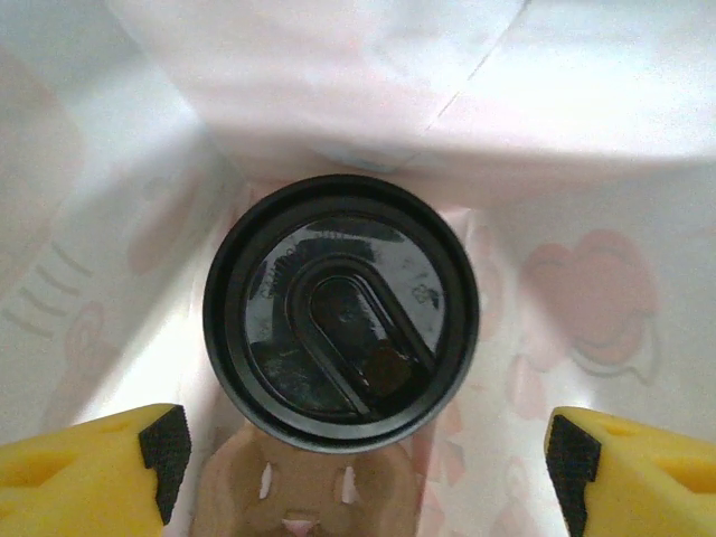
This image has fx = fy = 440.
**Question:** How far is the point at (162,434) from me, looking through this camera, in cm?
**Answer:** 8.3 cm

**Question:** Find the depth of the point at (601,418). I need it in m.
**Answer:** 0.080 m

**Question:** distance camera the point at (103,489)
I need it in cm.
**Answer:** 6.6 cm

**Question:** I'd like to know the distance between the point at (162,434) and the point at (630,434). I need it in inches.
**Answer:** 3.4 in

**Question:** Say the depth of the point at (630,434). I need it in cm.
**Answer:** 7.5 cm

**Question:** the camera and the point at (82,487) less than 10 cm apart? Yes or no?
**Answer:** yes

